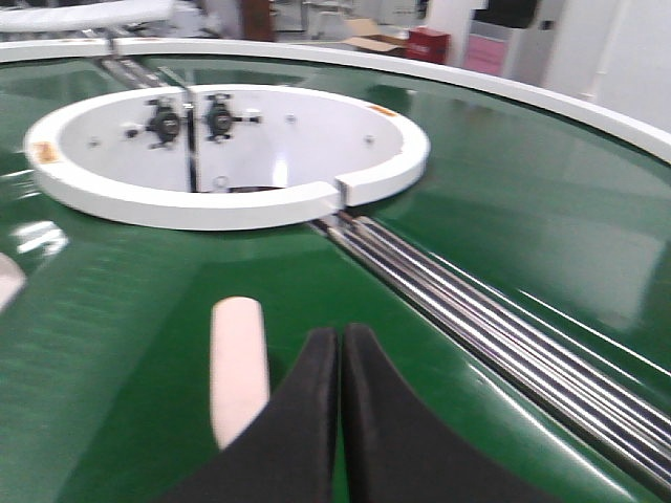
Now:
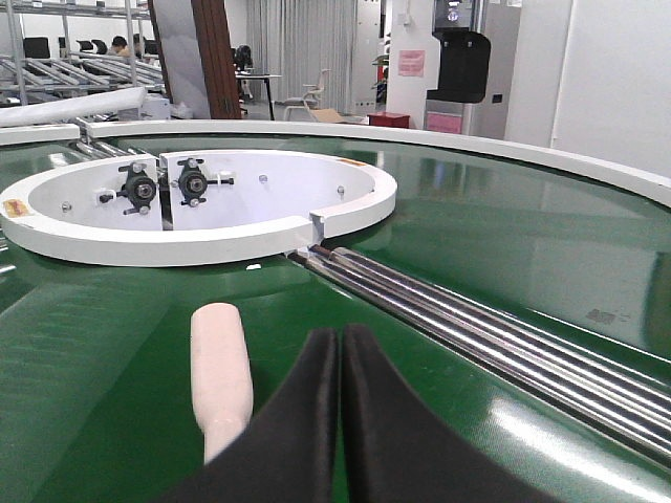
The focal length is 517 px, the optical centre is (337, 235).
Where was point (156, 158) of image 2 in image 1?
[184, 91]
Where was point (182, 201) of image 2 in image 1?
[208, 137]
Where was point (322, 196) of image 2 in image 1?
[349, 143]
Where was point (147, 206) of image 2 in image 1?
[173, 142]
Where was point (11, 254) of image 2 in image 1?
[39, 201]
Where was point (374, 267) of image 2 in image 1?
[395, 243]
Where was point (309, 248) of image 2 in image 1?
[333, 214]
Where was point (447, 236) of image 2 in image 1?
[472, 208]
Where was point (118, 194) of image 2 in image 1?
[145, 128]
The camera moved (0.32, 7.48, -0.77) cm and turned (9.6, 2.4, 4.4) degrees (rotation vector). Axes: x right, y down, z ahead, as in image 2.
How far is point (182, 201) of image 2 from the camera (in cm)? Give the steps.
Same point in image 1: (208, 137)
Lens distortion: small
With the camera's turn undone = (208, 137) rotated by (-9.6, -2.4, -4.4) degrees = (183, 235)
Parallax in y = 235 − 201 = 34 px
Pixels from centre = 235 − 235 = 0 px
Depth = (focal length × move down − pixels from centre × move ahead) ÷ parallax = (517 × 7.48 − 0 × (-0.77)) ÷ 34 = (3867.16 − 0) ÷ 34 = 3867.16 ÷ 34 = 113.7 cm
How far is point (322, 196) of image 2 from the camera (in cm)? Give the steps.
Same point in image 1: (349, 143)
Lens distortion: small
With the camera's turn undone = (349, 143) rotated by (-9.6, -2.4, -4.4) degrees = (324, 231)
Parallax in y = 231 − 196 = 35 px
Pixels from centre = 231 − 235 = -4 px
Depth = (focal length × move down − pixels from centre × move ahead) ÷ parallax = (517 × 7.48 − (-4) × (-0.77)) ÷ 35 = (3867.16 − 3.08) ÷ 35 = 3864.08 ÷ 35 = 110.4 cm
